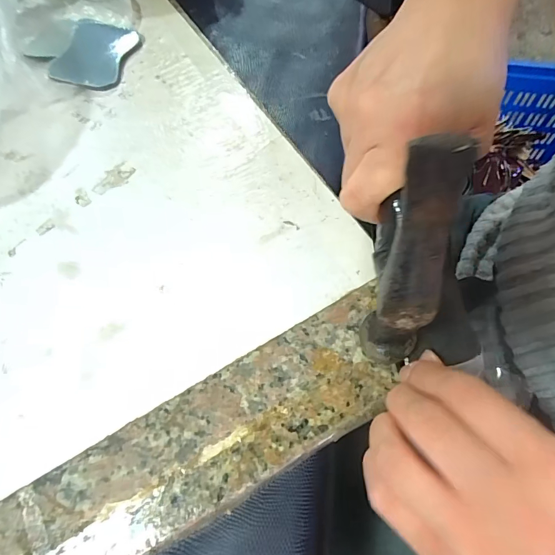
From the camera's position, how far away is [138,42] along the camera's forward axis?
0.327m

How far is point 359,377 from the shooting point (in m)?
0.198

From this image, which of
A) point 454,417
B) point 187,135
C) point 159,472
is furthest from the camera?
point 187,135

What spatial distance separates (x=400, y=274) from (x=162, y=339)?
0.142 metres

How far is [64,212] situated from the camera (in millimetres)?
254

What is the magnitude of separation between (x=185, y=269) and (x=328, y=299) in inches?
3.53

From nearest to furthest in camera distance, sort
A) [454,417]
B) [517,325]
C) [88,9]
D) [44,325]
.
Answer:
[454,417], [44,325], [517,325], [88,9]

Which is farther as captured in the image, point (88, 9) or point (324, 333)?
point (88, 9)

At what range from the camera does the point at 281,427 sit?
0.621 feet

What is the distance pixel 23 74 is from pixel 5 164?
0.072 m

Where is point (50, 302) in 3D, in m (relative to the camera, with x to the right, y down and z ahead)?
(-0.137, 0.015, 0.224)

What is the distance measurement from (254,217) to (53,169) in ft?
0.509

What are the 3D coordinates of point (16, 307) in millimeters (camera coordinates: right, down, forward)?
(-157, 18, 224)

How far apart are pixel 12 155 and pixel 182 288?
0.588 ft

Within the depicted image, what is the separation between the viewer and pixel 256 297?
0.221m

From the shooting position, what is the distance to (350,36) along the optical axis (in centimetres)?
34.6

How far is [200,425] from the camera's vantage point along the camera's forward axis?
0.627 ft

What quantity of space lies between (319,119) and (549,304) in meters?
0.209

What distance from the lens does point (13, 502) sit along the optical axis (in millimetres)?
179

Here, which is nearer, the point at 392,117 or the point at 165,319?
the point at 392,117

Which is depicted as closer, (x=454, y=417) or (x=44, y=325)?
(x=454, y=417)

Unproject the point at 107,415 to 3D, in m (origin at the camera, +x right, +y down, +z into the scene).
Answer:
(-0.089, 0.072, 0.195)

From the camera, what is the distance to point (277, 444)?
18.5 cm
